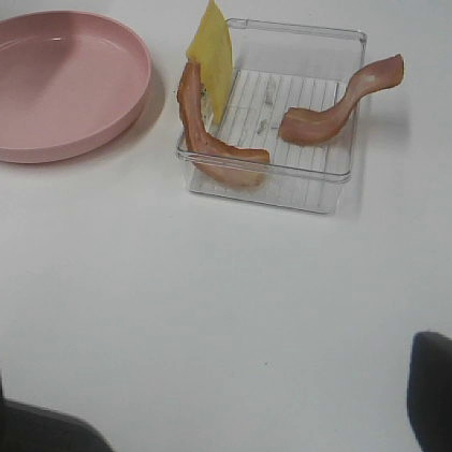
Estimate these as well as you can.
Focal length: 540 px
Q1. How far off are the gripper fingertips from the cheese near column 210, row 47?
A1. roughly 38.2 centimeters

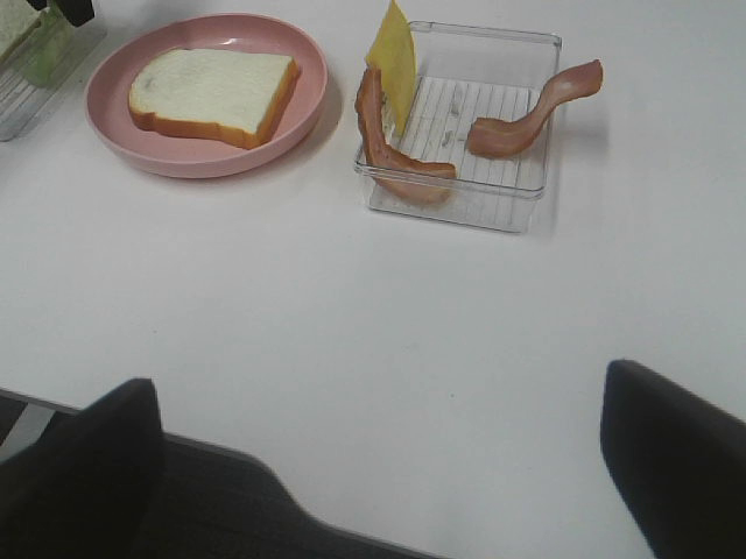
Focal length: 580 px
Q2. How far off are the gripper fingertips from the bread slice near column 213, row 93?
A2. roughly 42.5 centimeters

